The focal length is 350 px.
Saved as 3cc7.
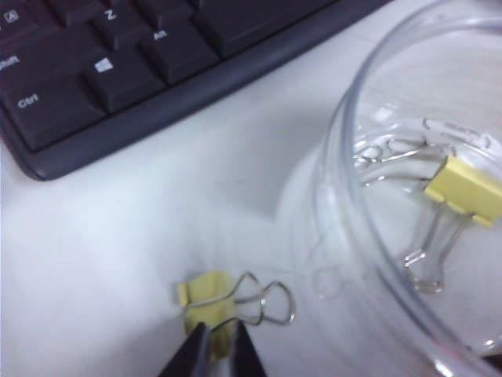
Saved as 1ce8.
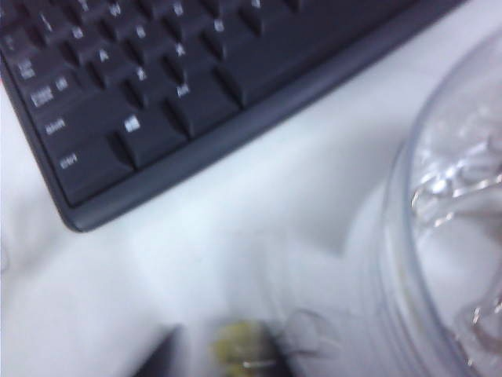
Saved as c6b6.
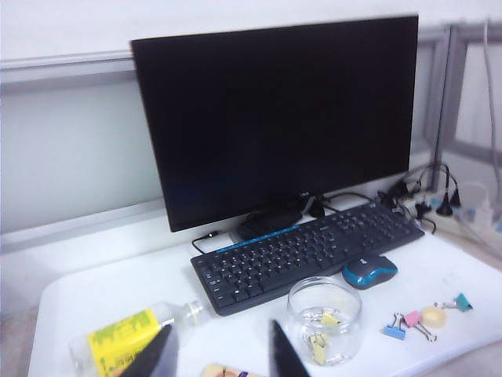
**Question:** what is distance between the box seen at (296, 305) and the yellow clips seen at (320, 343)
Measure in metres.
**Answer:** Roughly 0.063 m

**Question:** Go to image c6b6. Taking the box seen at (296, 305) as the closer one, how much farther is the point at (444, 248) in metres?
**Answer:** Roughly 0.157 m

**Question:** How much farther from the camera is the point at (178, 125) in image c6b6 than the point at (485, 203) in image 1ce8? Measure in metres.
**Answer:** 0.457 m

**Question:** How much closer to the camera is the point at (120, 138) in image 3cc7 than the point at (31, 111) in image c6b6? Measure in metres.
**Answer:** 0.457 m

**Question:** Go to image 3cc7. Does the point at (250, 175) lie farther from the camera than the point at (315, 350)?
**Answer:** Yes

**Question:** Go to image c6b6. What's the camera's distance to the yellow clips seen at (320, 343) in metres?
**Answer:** Roughly 0.482 m

